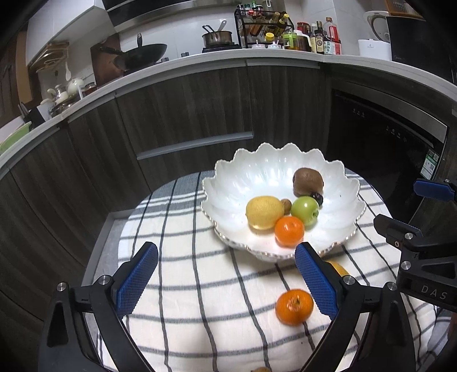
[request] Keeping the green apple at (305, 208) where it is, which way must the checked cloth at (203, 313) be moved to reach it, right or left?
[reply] right
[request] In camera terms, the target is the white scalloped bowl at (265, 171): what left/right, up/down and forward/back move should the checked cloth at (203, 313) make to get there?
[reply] right: 11.6 cm, then up: 20.7 cm, then forward: 18.2 cm
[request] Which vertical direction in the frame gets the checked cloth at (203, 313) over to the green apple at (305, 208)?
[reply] up
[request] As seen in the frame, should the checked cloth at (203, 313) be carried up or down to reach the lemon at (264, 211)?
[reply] up
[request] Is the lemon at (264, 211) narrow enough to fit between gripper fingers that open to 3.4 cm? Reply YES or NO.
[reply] NO
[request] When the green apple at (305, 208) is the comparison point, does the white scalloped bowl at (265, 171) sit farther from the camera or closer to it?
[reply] farther
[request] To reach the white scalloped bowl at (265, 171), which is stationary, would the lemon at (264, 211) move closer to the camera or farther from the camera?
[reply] farther
